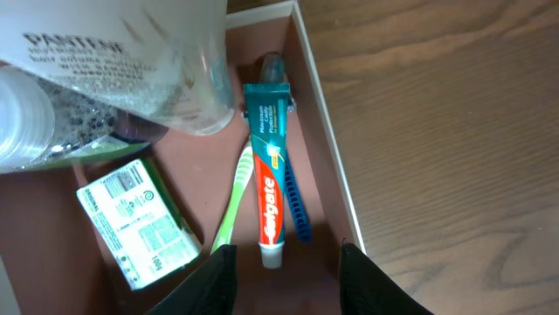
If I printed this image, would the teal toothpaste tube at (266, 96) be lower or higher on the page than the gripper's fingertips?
The teal toothpaste tube at (266, 96) is higher in the image.

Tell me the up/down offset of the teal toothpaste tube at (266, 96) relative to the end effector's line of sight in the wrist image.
A correction of 23 millimeters up.

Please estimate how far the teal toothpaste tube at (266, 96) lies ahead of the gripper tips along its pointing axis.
129 millimeters or so.

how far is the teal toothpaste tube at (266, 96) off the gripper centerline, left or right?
My estimate is 10 millimeters left.

